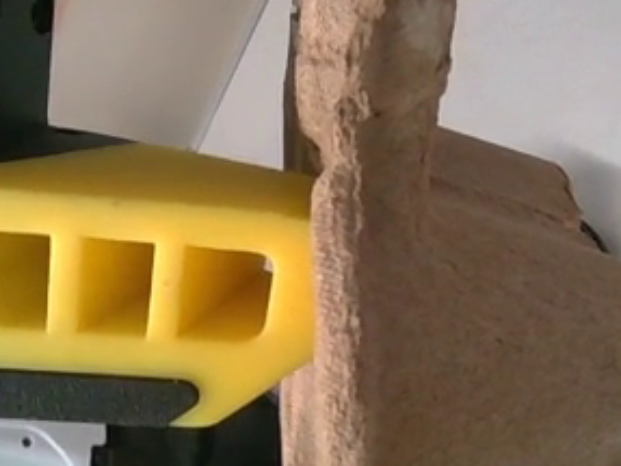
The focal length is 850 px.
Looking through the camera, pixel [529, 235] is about 9 centimetres away.
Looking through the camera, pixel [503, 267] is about 9 centimetres away.
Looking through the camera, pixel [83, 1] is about 71 centimetres away.
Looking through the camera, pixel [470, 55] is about 54 centimetres away.
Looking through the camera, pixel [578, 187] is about 46 centimetres away.
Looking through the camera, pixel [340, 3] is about 7 centimetres away.
